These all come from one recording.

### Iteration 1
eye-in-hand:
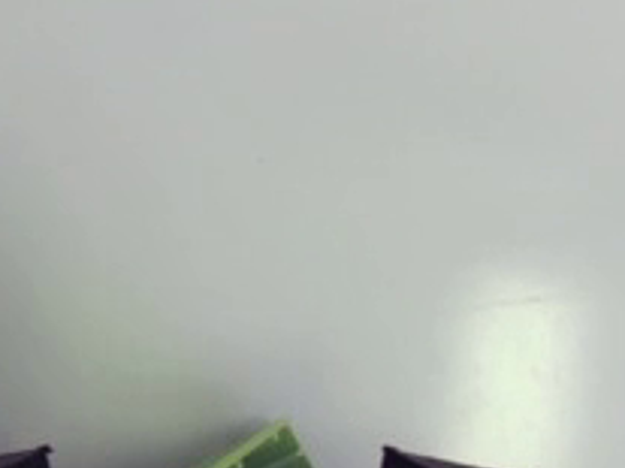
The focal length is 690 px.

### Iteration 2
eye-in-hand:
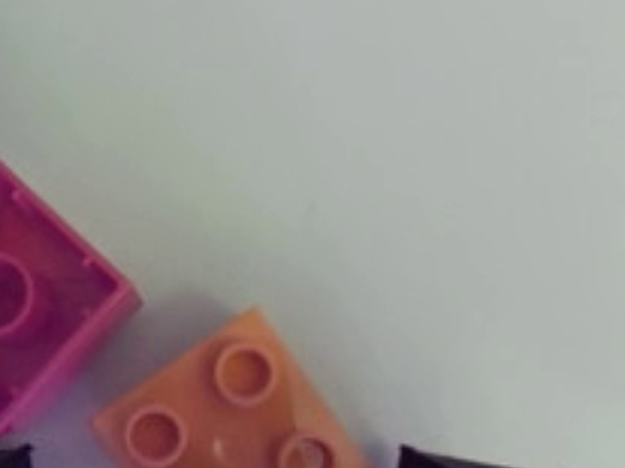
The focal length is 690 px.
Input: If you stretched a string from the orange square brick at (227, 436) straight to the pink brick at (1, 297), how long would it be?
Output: approx. 4.2 cm
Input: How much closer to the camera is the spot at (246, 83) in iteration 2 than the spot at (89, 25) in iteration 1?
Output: 2.4 cm
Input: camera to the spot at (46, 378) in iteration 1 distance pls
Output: approx. 13.7 cm
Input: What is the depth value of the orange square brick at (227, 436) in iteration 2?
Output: approx. 9.7 cm
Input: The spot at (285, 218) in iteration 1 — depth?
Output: approx. 14.9 cm
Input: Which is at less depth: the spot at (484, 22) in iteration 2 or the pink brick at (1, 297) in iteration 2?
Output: the pink brick at (1, 297) in iteration 2
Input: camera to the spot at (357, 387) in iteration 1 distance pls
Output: approx. 14.3 cm
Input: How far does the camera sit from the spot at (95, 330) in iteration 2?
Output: approx. 10.1 cm
